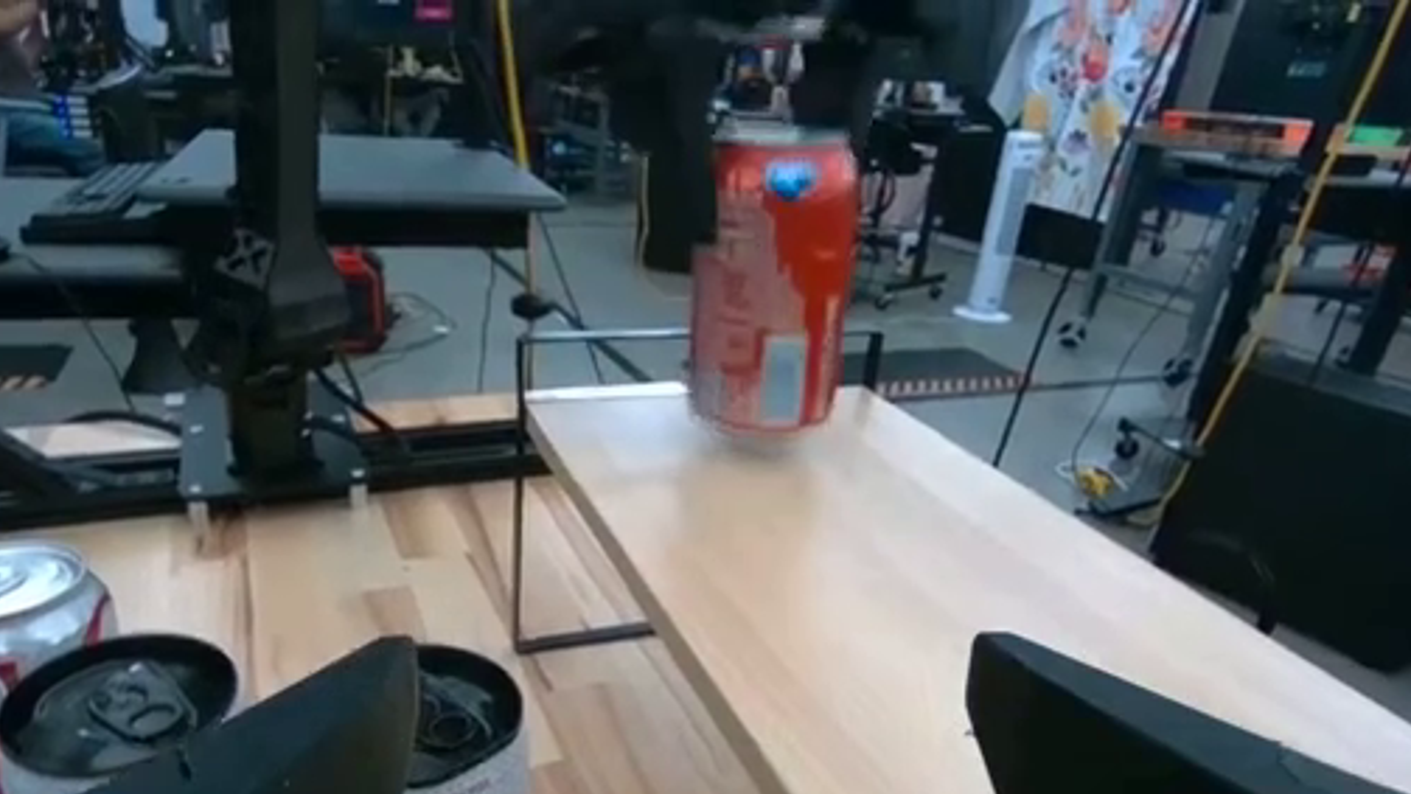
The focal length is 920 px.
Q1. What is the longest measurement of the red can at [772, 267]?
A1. 12.9 cm.

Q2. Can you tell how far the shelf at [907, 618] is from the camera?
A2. 30.0 cm.

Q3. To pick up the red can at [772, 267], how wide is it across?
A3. 6.7 cm.

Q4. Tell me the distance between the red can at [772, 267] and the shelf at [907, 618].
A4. 15.1 cm.

